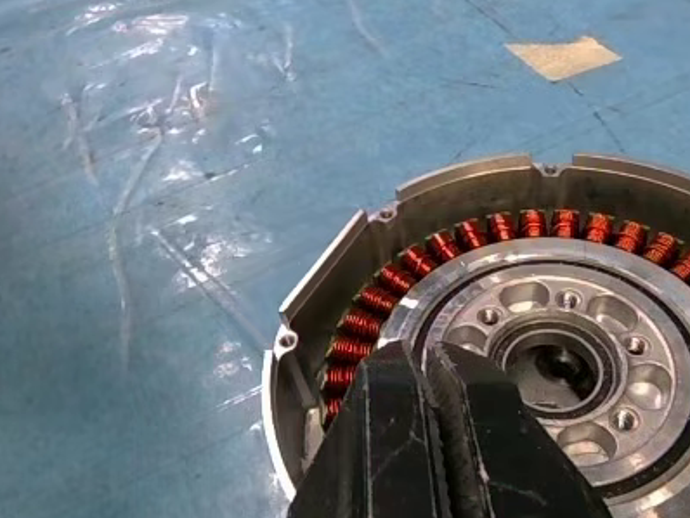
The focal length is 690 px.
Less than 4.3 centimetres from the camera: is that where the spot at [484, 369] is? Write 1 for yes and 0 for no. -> 0
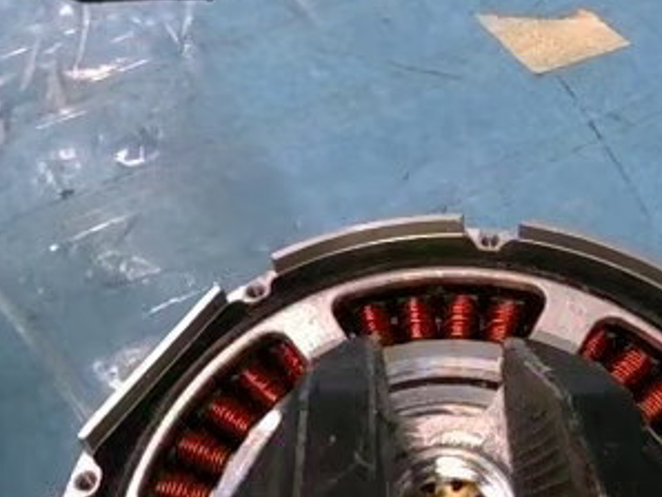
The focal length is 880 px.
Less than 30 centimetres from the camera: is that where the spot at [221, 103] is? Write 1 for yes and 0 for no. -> 1
